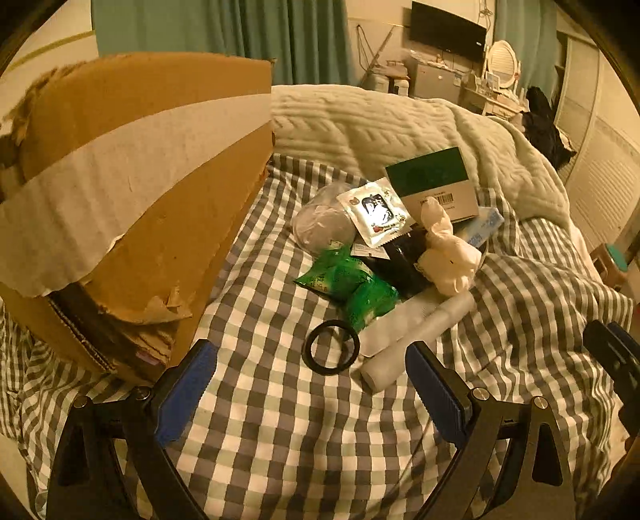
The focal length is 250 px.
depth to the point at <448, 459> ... 94 mm
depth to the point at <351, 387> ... 154 mm
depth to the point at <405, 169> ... 218 mm
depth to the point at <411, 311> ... 195 mm
